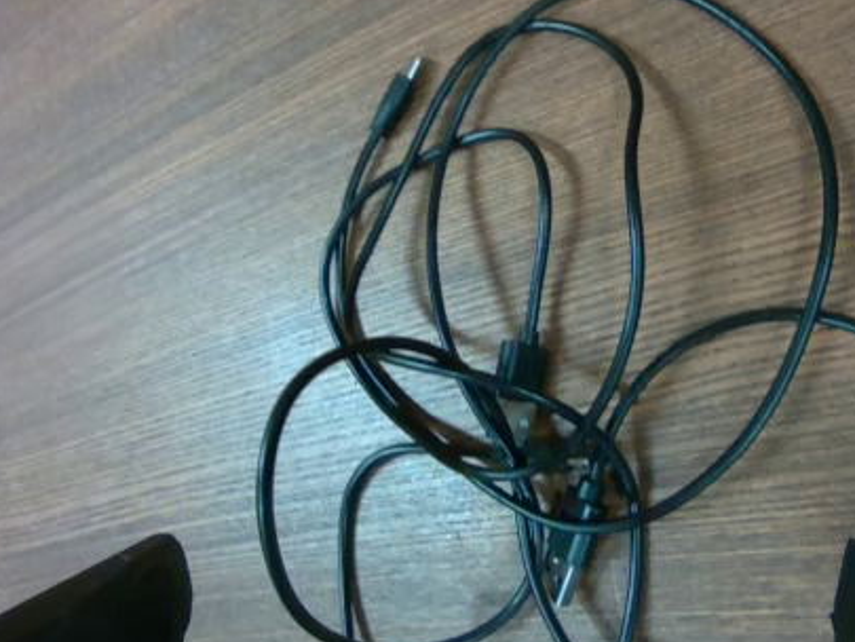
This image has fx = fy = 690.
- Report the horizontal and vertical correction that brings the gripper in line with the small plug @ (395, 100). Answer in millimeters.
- left: 43 millimeters / up: 44 millimeters
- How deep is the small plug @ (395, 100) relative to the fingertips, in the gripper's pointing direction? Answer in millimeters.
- 164 millimeters
